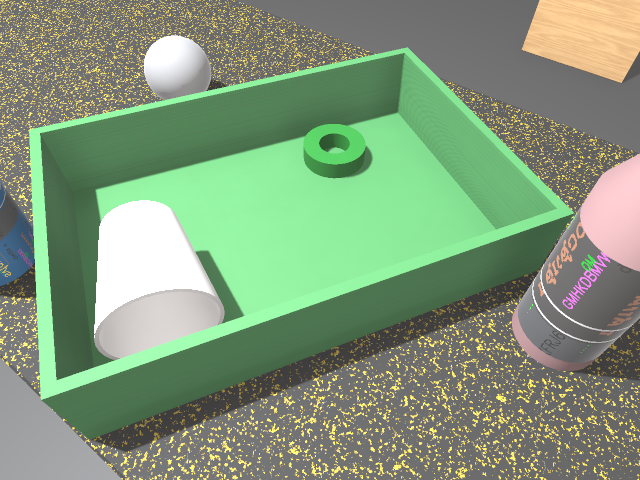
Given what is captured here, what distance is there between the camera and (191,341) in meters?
0.29

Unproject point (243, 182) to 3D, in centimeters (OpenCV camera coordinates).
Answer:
(-7.8, -5.8, 48.1)

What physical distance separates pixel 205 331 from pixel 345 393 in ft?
0.39

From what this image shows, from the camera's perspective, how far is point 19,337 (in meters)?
0.37

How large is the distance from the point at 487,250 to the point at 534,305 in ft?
0.17

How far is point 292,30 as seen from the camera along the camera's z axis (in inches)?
26.82

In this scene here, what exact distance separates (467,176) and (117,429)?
1.213 ft

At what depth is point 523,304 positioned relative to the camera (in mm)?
364

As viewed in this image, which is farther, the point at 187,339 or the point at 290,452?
the point at 290,452

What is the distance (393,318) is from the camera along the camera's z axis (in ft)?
1.23

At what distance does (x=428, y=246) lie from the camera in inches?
16.96

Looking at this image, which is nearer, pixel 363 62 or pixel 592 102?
pixel 363 62

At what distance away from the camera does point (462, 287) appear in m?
0.38

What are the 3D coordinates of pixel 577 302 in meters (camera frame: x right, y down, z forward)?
(0.165, 0.040, 0.303)

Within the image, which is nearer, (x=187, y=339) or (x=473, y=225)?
(x=187, y=339)

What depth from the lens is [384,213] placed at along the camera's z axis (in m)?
0.46

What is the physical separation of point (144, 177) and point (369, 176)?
23.0cm
